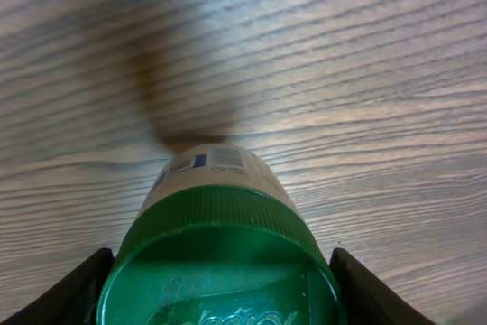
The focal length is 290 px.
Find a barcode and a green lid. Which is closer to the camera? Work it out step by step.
Barcode: at (226, 156), depth: about 12.1 cm
Green lid: at (220, 264), depth: about 7.4 cm
Depths: 7.4 < 12.1
Answer: green lid
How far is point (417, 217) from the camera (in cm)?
23.3
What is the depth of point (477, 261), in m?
0.27
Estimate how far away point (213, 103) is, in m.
0.17
